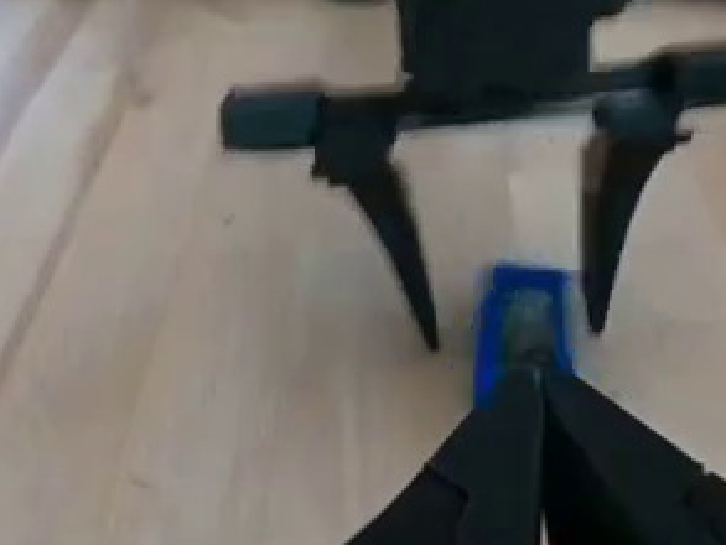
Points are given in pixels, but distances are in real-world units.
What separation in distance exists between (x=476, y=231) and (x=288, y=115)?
0.389ft

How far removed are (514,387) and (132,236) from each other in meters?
0.276

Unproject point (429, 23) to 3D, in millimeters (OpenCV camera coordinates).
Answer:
(21, -77, 248)

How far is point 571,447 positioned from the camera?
81 millimetres

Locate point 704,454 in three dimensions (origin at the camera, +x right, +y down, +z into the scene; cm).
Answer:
(11.6, 6.2, 26.1)

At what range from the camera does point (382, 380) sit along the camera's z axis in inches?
11.37

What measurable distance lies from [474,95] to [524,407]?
0.188m

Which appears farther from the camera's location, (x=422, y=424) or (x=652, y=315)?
(x=652, y=315)

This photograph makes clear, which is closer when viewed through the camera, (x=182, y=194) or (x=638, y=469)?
(x=638, y=469)

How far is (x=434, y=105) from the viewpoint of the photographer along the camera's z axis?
266mm

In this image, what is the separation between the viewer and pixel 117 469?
0.264 meters

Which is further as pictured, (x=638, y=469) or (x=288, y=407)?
(x=288, y=407)

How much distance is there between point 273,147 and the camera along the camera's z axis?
26.5 cm

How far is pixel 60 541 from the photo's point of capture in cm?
24.6

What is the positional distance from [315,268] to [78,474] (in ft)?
0.387

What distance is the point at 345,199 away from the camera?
36.5 cm

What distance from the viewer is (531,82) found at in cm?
25.6

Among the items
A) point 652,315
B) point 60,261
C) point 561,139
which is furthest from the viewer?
point 561,139

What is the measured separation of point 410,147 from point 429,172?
2.3 cm

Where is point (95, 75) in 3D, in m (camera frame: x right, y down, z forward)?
(-0.141, -0.105, 0.445)

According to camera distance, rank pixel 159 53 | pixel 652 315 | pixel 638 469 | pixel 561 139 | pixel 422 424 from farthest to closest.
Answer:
1. pixel 159 53
2. pixel 561 139
3. pixel 652 315
4. pixel 422 424
5. pixel 638 469

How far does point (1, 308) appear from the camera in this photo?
317 mm

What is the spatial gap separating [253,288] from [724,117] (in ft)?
0.901
